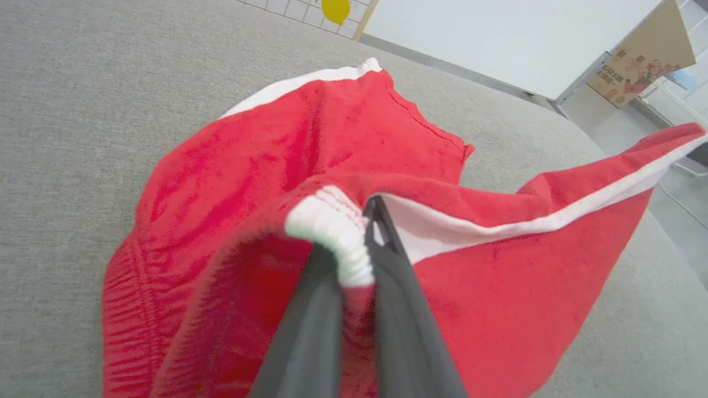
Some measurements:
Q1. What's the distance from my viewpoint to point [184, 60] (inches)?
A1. 9.7

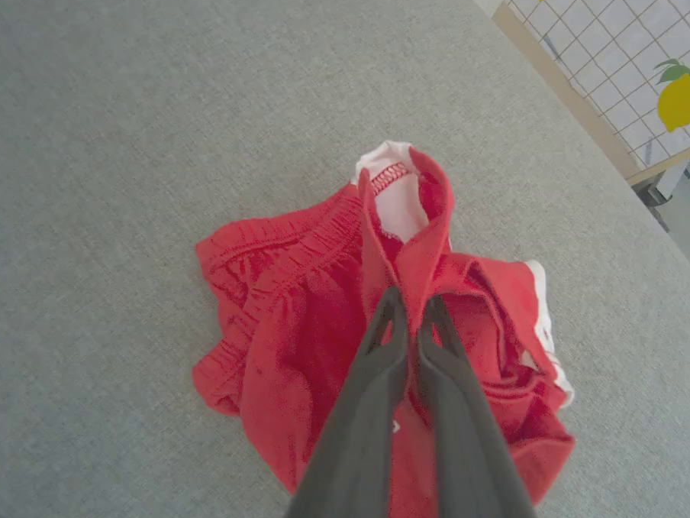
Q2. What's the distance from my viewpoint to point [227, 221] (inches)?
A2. 8.2

